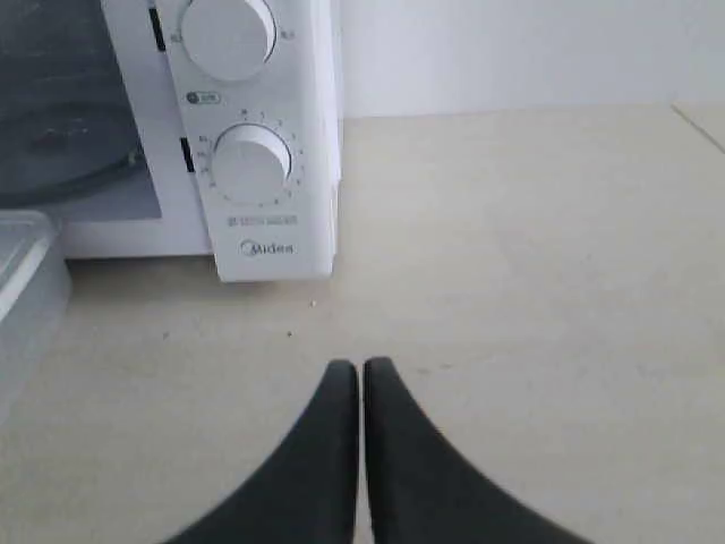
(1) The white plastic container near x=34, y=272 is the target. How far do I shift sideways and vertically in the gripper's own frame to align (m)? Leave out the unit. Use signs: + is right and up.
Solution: (-0.206, -0.068)
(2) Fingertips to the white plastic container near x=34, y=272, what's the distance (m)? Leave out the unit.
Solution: 0.319
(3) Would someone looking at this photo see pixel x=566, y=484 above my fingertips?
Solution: No.
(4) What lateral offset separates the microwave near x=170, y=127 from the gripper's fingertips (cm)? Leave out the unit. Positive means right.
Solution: -11.6
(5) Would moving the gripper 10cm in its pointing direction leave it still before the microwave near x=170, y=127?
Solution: Yes.
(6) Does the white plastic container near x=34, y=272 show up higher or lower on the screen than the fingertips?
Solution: Higher.
